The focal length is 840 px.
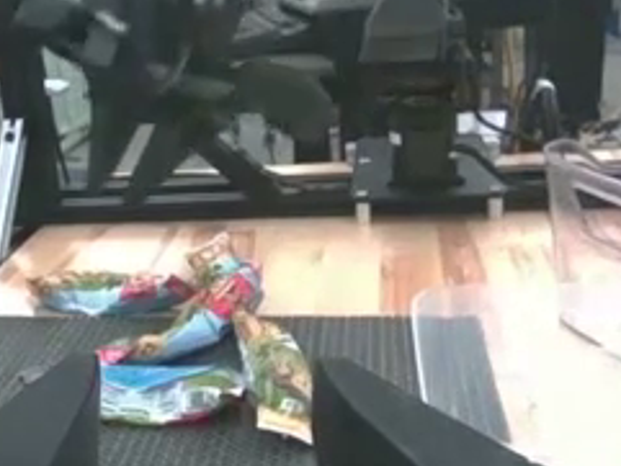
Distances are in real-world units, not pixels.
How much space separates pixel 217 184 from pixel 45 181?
6.79 inches

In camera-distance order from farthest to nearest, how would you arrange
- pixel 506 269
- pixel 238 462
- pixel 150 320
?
pixel 506 269 > pixel 150 320 > pixel 238 462

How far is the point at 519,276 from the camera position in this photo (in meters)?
0.637

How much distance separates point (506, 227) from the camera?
740 mm

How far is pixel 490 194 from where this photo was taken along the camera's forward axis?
0.762 m

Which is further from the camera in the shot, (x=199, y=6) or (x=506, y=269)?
(x=506, y=269)

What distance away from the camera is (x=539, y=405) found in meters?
0.474

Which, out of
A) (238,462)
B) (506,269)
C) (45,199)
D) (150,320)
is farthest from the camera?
(45,199)

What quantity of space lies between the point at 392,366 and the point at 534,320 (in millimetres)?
108

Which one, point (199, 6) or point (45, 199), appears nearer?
point (199, 6)

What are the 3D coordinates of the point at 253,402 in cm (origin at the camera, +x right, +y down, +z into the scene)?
(-3.3, 9.4, 47.0)

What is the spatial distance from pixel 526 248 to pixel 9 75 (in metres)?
0.482

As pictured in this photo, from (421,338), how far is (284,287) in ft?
0.424

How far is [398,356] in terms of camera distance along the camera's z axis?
52.5 centimetres

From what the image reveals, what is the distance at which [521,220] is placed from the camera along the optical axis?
2.467 ft

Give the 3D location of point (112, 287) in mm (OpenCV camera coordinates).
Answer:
(-146, 40, 608)

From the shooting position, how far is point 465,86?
73.8cm

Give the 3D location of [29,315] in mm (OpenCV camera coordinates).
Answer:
(-208, 62, 600)

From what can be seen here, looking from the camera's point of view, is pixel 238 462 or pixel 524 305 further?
pixel 524 305

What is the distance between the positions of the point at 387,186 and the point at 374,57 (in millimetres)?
120

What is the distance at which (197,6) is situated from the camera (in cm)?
42.9

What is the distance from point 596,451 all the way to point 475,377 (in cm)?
8.2

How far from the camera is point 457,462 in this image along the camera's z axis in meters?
0.080
